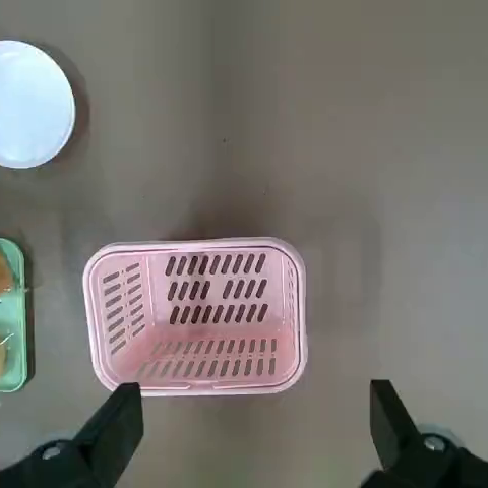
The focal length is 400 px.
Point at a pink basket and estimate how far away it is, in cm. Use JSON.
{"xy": [199, 317], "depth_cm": 64.5}
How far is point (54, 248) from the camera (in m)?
0.639
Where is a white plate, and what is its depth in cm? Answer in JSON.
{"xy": [13, 97], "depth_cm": 59.7}
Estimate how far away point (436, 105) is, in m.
0.583
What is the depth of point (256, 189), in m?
0.612
